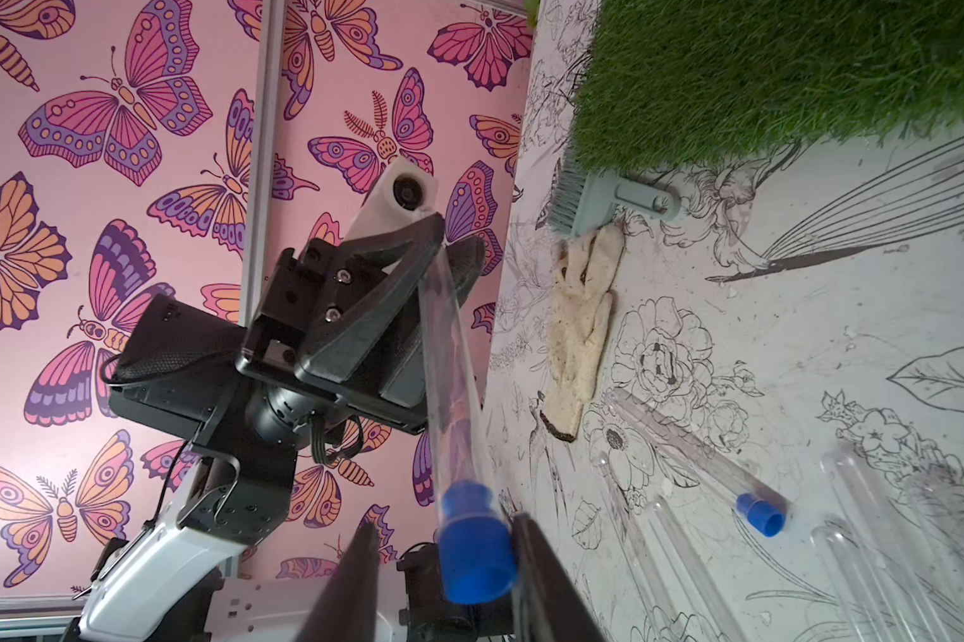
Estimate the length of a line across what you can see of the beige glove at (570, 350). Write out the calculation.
Physical span ≈ 20.4 cm
Opposite edges: (555, 434), (593, 233)
Apparent span = √((593 - 555)² + (434 - 233)²) = 205 px
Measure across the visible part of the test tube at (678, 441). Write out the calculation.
Physical span ≈ 15.7 cm
Opposite edges: (613, 388), (783, 525)
Apparent span = √((783 - 613)² + (525 - 388)²) = 218 px
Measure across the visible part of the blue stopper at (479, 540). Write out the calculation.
Physical span ≈ 1.5 cm
Opposite edges: (438, 547), (509, 536)
Apparent span = √((509 - 438)² + (547 - 536)²) = 72 px
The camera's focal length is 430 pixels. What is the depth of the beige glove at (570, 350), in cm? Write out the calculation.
Depth = focal length × physical span / apparent span = 430 × 20.4 / 205 = 42.8 cm
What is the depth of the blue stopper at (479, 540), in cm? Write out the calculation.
Depth = focal length × physical span / apparent span = 430 × 1.5 / 72 = 9.0 cm
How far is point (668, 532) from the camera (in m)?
0.315
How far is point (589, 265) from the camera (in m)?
0.428
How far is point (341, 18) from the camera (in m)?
0.668
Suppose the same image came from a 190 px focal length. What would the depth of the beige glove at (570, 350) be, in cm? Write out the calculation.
Depth = focal length × physical span / apparent span = 190 × 20.4 / 205 = 18.9 cm
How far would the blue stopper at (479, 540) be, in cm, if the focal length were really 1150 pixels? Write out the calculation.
Depth = focal length × physical span / apparent span = 1150 × 1.5 / 72 = 24.0 cm
